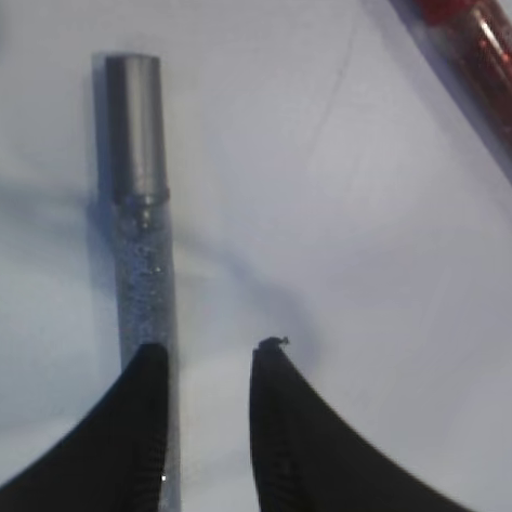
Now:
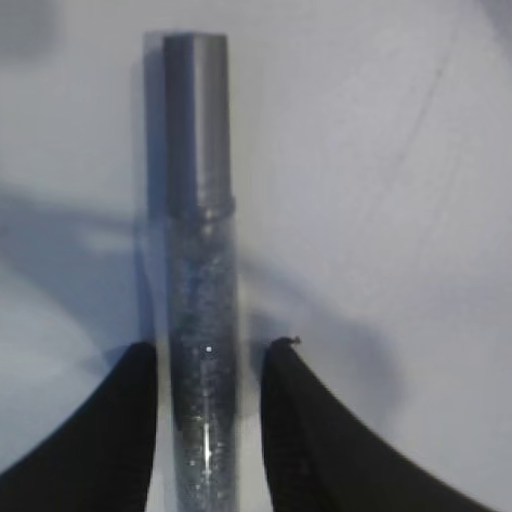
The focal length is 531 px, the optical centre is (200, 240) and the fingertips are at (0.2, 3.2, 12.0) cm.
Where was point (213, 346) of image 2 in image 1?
[149, 313]
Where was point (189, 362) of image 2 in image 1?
[131, 326]
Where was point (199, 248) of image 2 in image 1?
[138, 229]
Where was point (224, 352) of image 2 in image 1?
[159, 318]
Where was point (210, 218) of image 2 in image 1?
[147, 203]
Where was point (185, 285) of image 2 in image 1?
[127, 257]
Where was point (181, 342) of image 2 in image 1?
[123, 308]
